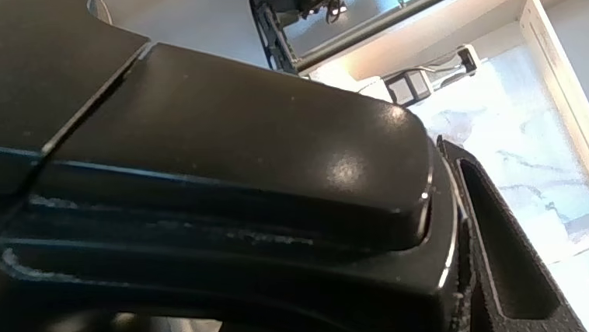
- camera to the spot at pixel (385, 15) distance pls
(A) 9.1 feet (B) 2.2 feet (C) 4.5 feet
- C
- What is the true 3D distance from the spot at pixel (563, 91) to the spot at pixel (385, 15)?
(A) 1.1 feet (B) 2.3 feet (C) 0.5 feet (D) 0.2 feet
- B
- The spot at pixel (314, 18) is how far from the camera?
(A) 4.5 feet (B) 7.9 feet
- A
